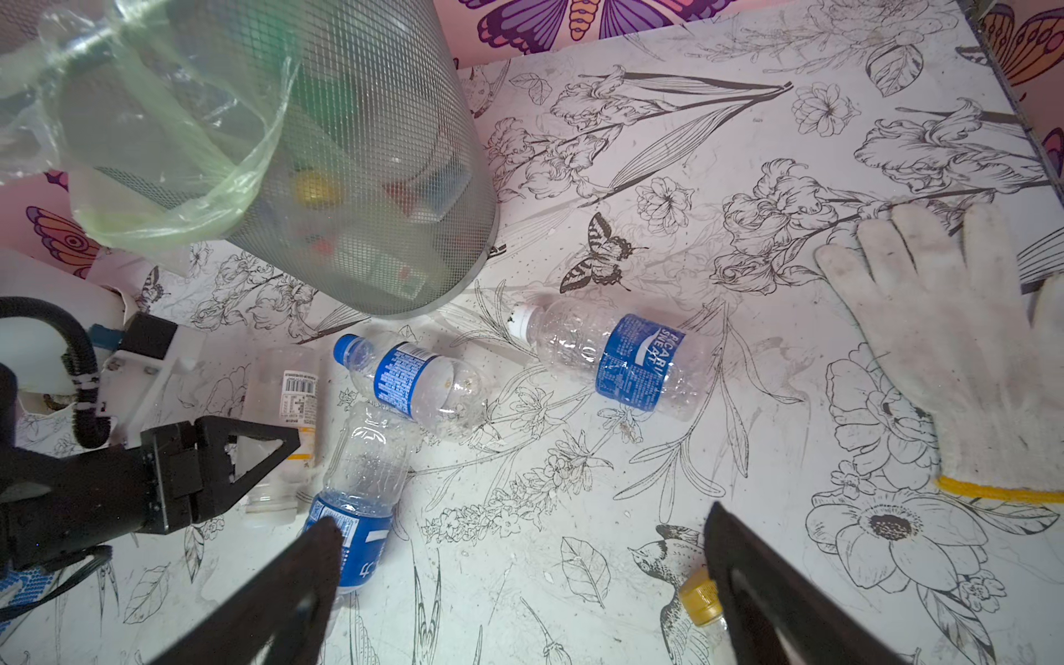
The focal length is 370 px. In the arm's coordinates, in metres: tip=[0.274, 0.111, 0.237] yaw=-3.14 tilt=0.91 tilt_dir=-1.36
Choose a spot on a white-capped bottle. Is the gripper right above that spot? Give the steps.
White-capped bottle: pixel (622, 360)
Going straight down, the gripper lands at: (597, 516)
Offset right in the image ≈ 0.029 m
Offset up in the image ≈ 0.099 m
Image right, in the arm's axes = (cos(yaw), sin(yaw)) = (cos(-3.14), sin(-3.14)) = (-1.000, -0.002)
Image up, in the arm's axes = (-sin(yaw), cos(yaw)) = (0.002, -1.000)
Move = offset right × image right + offset up × image up = 0.029 × (-1.000, -0.002) + 0.099 × (0.002, -1.000) = (-0.029, -0.099) m
Goal = tip + move = (0.274, 0.111) + (-0.029, -0.099) = (0.245, 0.012) m
Distance to move = √((-0.029)² + (-0.099)²) = 0.103 m
Lined up (within 0.02 m)? 0.103 ≥ 0.02, so no
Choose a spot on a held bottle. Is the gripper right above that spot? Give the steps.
Held bottle: pixel (284, 404)
Going straight down, the gripper lands at: (597, 516)
Offset right in the image ≈ -0.298 m
Offset up in the image ≈ 0.089 m
Image right, in the arm's axes = (cos(yaw), sin(yaw)) = (cos(-3.14), sin(-3.14)) = (-1.000, -0.002)
Image up, in the arm's axes = (-sin(yaw), cos(yaw)) = (0.002, -1.000)
Move = offset right × image right + offset up × image up = -0.298 × (-1.000, -0.002) + 0.089 × (0.002, -1.000) = (0.298, -0.088) m
Goal = tip + move = (0.274, 0.111) + (0.298, -0.088) = (0.572, 0.023) m
Distance to move = √(0.298² + (-0.088)²) = 0.311 m
Lined up (within 0.02 m)? 0.311 ≥ 0.02, so no
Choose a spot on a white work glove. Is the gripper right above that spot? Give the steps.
White work glove: pixel (949, 346)
Going straight down, the gripper lands at: (597, 516)
Offset right in the image ≈ 0.264 m
Offset up in the image ≈ 0.112 m
Image right, in the arm's axes = (cos(yaw), sin(yaw)) = (cos(-3.14), sin(-3.14)) = (-1.000, -0.002)
Image up, in the arm's axes = (-sin(yaw), cos(yaw)) = (0.002, -1.000)
Move = offset right × image right + offset up × image up = 0.264 × (-1.000, -0.002) + 0.112 × (0.002, -1.000) = (-0.264, -0.113) m
Goal = tip + move = (0.274, 0.111) + (-0.264, -0.113) = (0.010, -0.002) m
Distance to move = √((-0.264)² + (-0.113)²) = 0.287 m
Lined up (within 0.02 m)? 0.287 ≥ 0.02, so no
